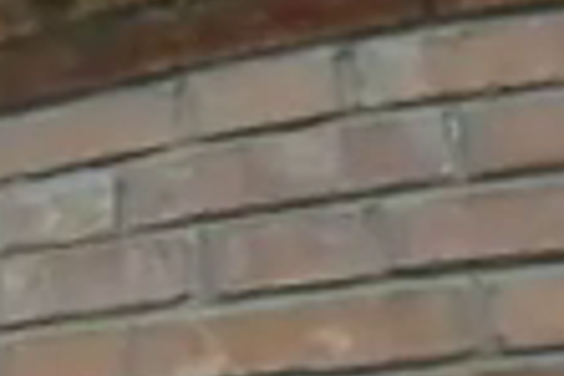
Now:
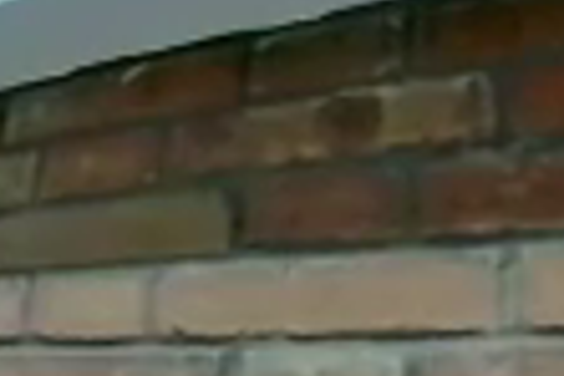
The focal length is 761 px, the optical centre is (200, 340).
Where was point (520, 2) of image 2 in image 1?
out of view
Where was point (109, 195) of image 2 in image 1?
out of view
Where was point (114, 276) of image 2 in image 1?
out of view
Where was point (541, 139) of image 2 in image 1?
out of view
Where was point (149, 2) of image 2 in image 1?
out of view
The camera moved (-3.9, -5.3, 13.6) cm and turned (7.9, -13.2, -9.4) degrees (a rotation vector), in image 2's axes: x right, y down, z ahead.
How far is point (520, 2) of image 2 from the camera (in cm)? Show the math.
In image 1: out of view, so can't triangulate
Estimated depth ≈ 43.4 cm
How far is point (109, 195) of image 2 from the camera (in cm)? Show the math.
In image 1: out of view, so can't triangulate
Estimated depth ≈ 56.5 cm
